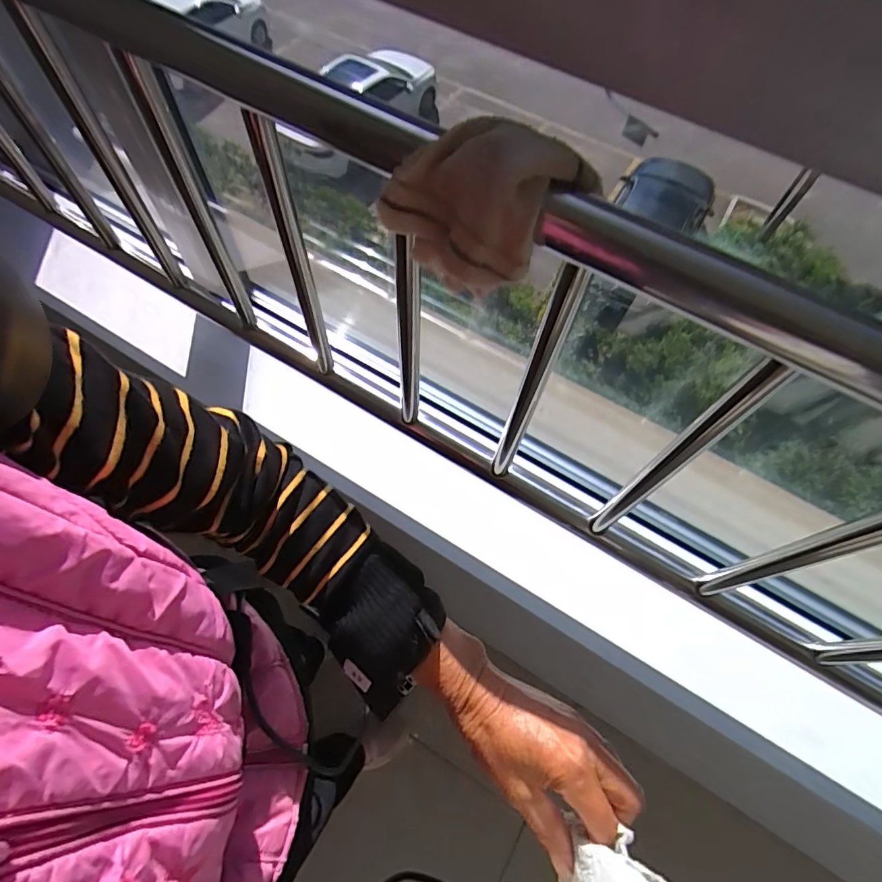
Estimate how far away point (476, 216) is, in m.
0.26
